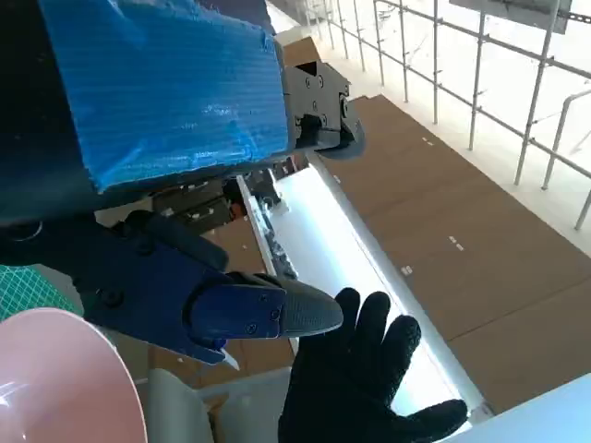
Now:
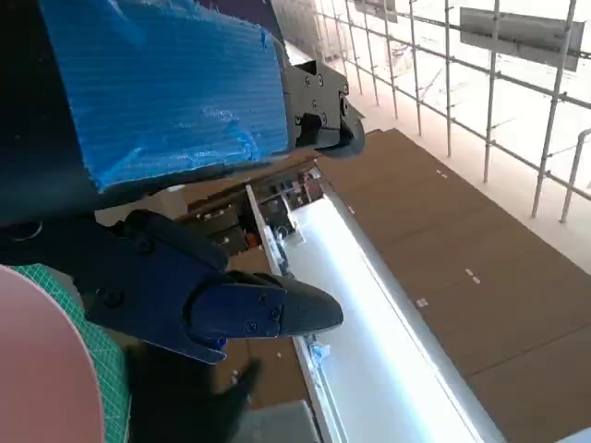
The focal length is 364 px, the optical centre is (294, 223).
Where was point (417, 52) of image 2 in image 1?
[405, 13]
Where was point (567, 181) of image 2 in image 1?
[550, 148]
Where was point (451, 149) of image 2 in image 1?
[437, 115]
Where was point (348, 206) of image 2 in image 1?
[334, 175]
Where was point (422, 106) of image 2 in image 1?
[409, 71]
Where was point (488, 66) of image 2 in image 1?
[476, 29]
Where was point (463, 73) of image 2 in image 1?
[451, 36]
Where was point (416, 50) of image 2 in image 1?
[404, 11]
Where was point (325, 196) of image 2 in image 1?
[311, 165]
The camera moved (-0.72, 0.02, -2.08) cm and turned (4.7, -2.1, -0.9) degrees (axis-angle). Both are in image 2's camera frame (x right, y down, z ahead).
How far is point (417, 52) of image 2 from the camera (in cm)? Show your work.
In image 1: (405, 13)
Lens distortion: small
Corrected for the turn = (405, 13) rotated by (-4.7, 2.1, 0.9) degrees = (418, 51)
Disparity in x = 418 - 417 = 1 px, too small to triangulate
Depth by eye ~ 361.2 cm
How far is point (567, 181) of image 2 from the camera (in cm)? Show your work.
In image 1: (550, 148)
Lens distortion: small
Corrected for the turn = (550, 148) rotated by (-4.7, 2.1, 0.9) degrees = (568, 181)
Disparity in x = 568 - 567 = 1 px, too small to triangulate
Depth by eye ~ 245.5 cm
